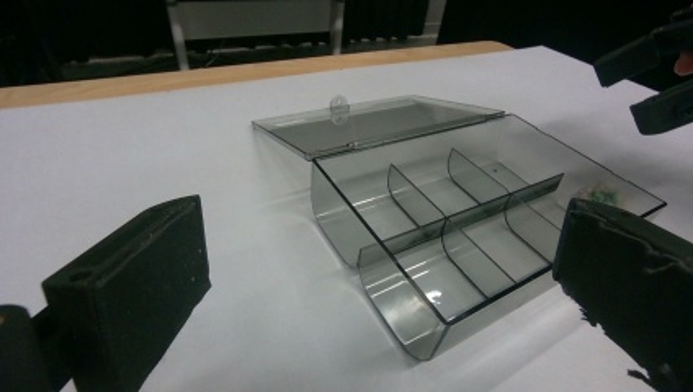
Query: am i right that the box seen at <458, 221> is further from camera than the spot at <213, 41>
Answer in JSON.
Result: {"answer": false}
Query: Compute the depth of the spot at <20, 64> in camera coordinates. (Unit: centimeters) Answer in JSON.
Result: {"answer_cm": 125.6}
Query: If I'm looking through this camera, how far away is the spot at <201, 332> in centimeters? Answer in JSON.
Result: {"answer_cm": 17.0}
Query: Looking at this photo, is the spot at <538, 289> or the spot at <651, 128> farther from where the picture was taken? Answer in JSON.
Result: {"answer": "spot at <651, 128>"}
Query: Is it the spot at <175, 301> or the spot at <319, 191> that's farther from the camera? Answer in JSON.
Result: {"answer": "spot at <319, 191>"}
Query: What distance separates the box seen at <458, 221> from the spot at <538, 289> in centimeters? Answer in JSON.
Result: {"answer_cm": 6.1}
